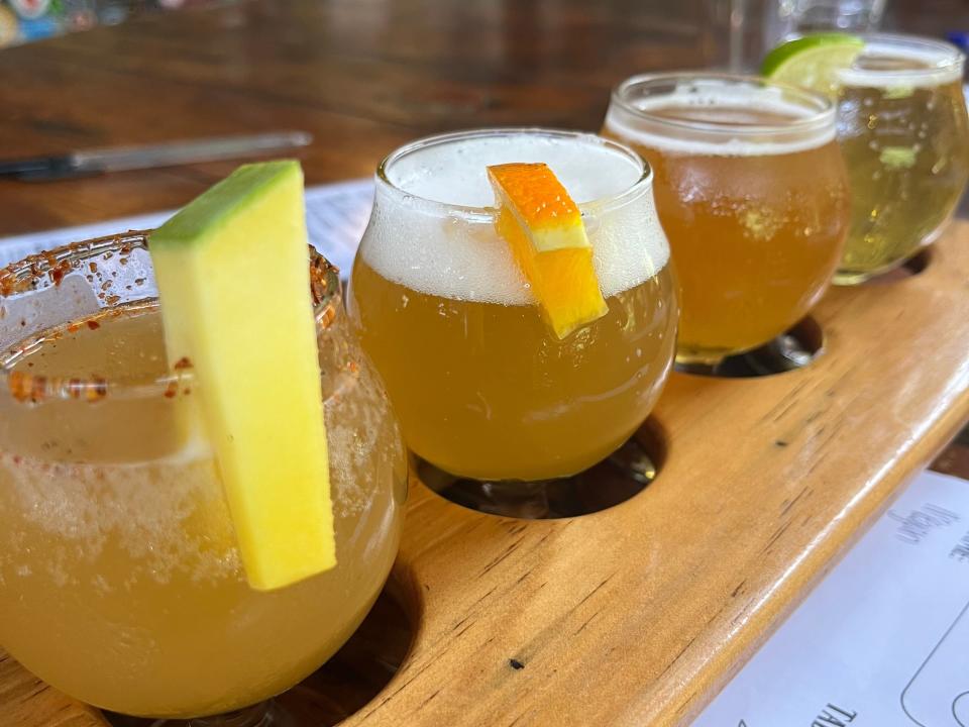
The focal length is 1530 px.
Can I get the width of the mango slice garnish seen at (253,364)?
2.7 cm
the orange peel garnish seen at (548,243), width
1.7 cm
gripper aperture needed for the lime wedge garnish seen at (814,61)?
1.9 cm
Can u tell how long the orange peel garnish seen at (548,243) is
4.0 cm
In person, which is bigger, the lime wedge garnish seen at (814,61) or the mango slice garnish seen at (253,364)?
The mango slice garnish
